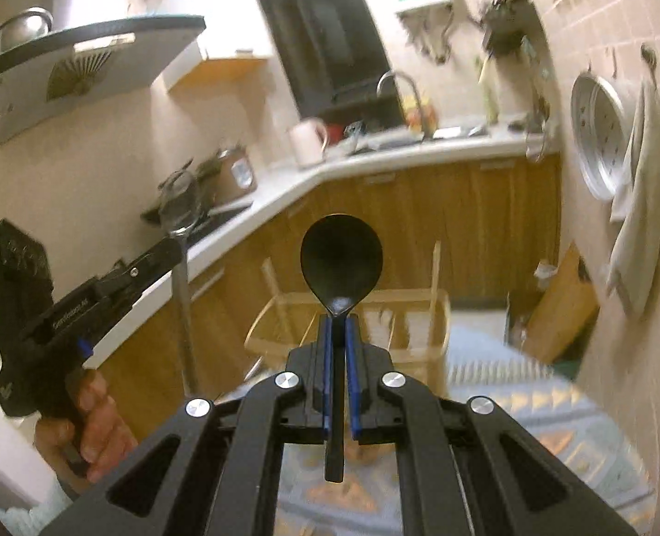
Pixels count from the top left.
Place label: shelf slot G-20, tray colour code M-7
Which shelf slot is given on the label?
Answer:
The label gives shelf slot G-20.
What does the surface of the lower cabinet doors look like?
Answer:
The cabinet doors have a brown wood-grain look.
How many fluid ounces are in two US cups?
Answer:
Two US cups hold 16 US fluid ounces.
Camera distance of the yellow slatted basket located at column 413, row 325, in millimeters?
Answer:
271 millimeters or so.
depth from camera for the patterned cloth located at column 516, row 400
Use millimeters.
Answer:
About 256 millimeters from the camera.
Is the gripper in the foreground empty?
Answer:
No, it's holding something.
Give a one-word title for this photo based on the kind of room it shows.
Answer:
Kitchen
